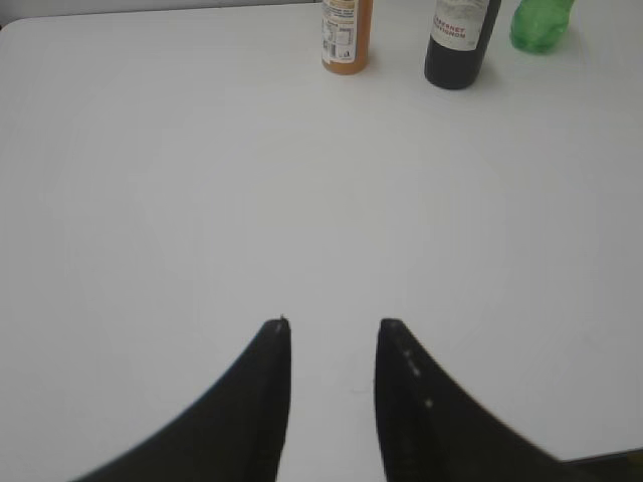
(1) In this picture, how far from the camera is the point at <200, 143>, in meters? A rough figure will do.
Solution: 0.42 meters
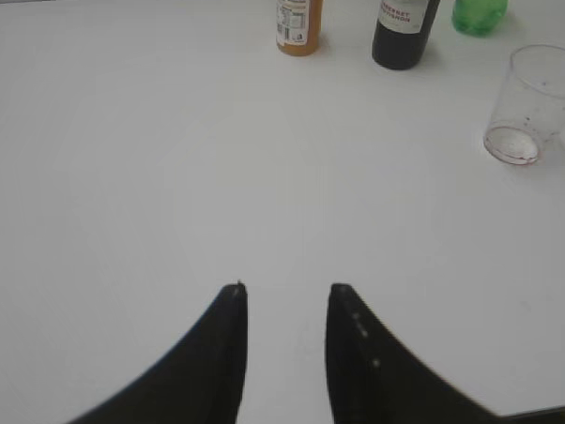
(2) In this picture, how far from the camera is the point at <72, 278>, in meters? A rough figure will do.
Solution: 0.31 meters
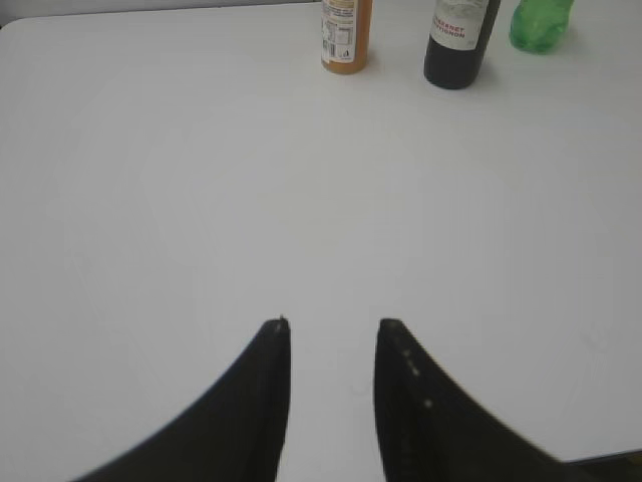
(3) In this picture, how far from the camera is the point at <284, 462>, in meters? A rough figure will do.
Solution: 0.27 meters
